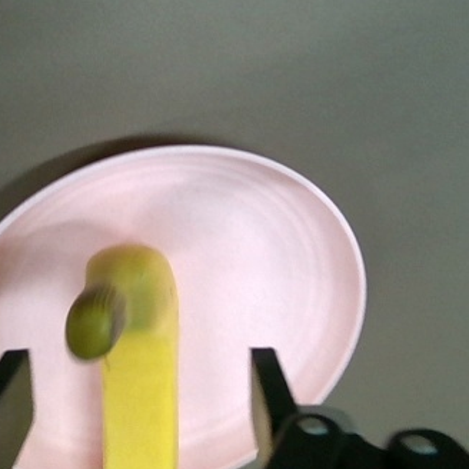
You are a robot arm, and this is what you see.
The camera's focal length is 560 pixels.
- tool tip to the pink plate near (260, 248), distance please
1) 4.2 in
2) 2.6 in
- 1
- how much further does the gripper need to advance to be level with the banana
- 0.5 in
- What's the lateral misalignment of the banana relative to the jaws?
- left 0.2 in
